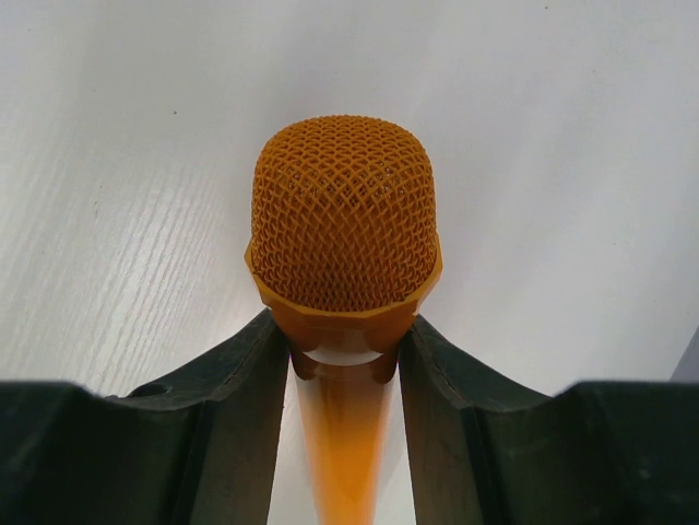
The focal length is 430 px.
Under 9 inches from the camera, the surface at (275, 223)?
yes
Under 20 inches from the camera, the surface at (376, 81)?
yes
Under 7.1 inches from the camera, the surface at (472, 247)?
no
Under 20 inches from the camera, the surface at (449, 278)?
yes
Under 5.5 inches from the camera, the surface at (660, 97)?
no
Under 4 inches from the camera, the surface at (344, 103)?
no
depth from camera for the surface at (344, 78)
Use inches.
roughly 8.0 inches
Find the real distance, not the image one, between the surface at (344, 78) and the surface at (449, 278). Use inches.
roughly 4.6 inches
